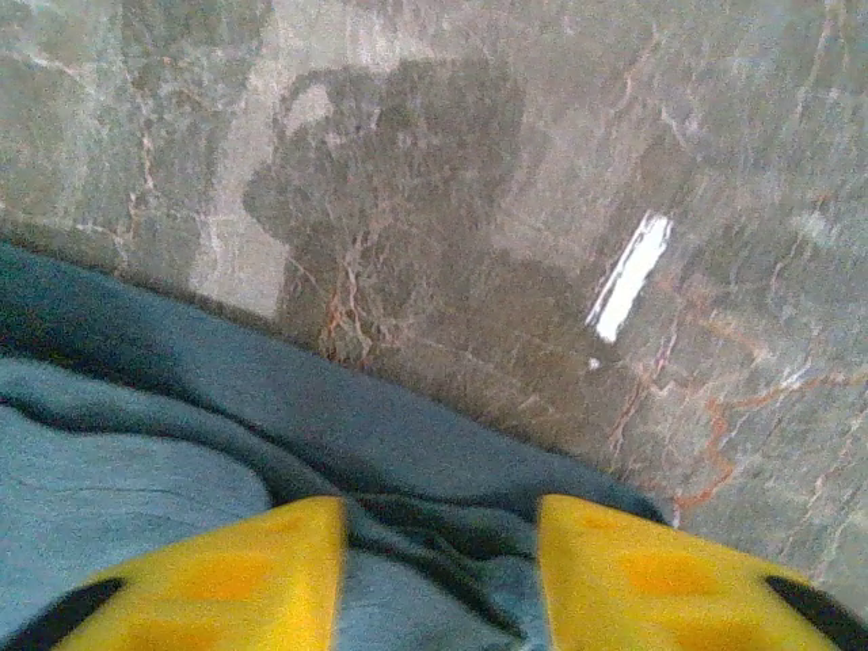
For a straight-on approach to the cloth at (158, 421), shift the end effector 4.9 centimeters to the left and 1.8 centimeters up.
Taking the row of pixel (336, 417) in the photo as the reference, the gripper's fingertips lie below it.
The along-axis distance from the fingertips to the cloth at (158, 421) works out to 0.5 centimeters.
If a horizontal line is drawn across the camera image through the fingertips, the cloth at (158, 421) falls above it.
